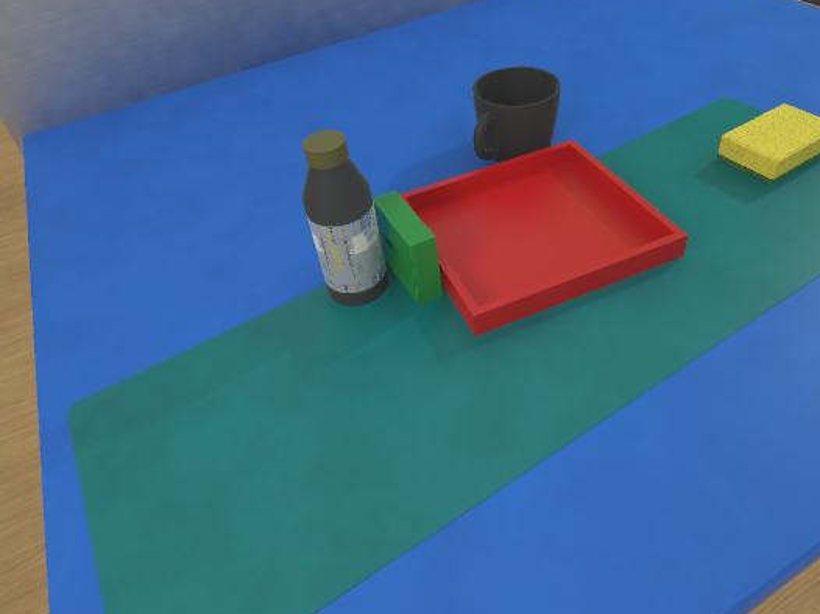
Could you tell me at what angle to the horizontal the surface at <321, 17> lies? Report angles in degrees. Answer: approximately 90°
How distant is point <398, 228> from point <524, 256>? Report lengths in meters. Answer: approximately 0.116 meters
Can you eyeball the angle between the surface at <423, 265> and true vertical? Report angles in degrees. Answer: approximately 0°
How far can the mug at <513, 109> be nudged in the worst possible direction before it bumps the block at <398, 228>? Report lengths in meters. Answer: approximately 0.118 meters
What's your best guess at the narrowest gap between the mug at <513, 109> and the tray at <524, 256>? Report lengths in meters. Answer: approximately 0.010 meters
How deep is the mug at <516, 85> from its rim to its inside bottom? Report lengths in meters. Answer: approximately 0.065 meters
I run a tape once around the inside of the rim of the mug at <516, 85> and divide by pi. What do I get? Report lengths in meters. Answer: approximately 0.080 meters
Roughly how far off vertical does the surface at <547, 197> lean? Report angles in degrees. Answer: approximately 90°
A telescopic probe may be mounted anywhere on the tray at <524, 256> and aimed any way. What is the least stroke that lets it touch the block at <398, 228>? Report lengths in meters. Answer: approximately 0.005 meters
